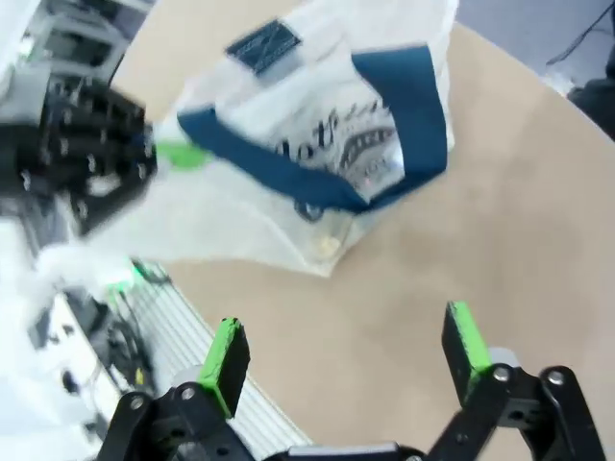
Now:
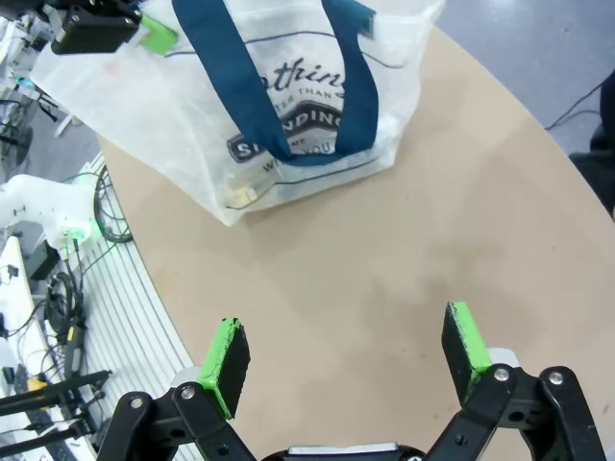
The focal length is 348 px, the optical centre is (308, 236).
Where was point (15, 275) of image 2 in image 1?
[72, 333]
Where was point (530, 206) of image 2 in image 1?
[566, 186]
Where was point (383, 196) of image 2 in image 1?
[415, 206]
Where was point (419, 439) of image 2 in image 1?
hidden
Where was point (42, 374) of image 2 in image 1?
hidden
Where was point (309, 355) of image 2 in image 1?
[374, 372]
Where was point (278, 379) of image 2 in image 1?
[348, 398]
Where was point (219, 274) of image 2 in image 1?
[270, 310]
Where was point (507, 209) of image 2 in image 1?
[544, 195]
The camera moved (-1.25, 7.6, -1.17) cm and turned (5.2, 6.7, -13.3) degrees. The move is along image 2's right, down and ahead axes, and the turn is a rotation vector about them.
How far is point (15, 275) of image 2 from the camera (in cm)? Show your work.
In image 1: (72, 333)
Lens distortion: too large to triangulate
Estimated depth ≈ 85.2 cm
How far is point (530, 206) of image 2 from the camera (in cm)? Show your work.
In image 1: (566, 186)
Lens distortion: too large to triangulate
Estimated depth ≈ 36.5 cm
